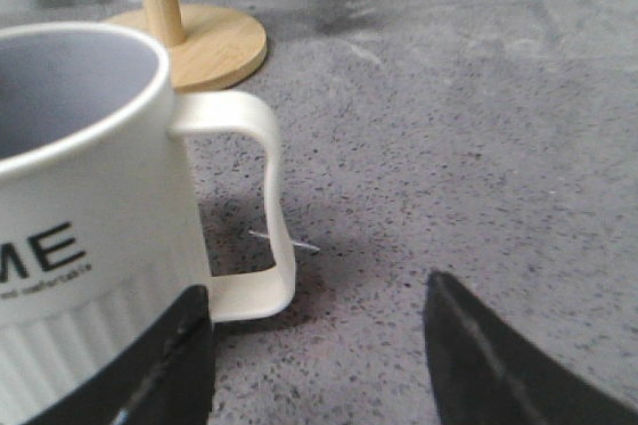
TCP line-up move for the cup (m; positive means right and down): (-0.054, -0.012)
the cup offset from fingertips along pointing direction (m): 0.012
